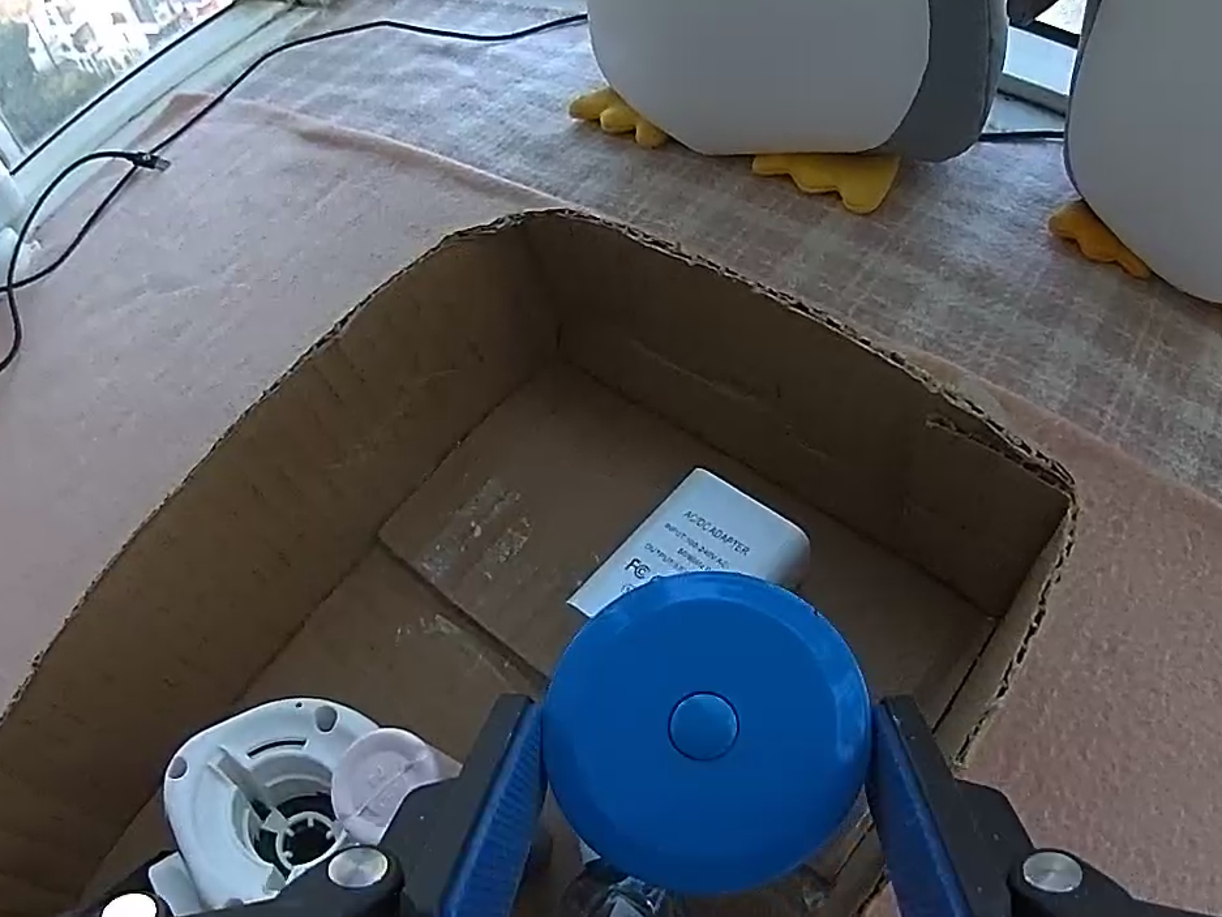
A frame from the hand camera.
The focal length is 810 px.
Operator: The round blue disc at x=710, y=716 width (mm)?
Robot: about 47 mm
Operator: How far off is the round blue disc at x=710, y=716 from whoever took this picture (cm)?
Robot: about 11.1 cm
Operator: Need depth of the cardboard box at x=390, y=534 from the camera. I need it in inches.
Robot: about 8.6 in
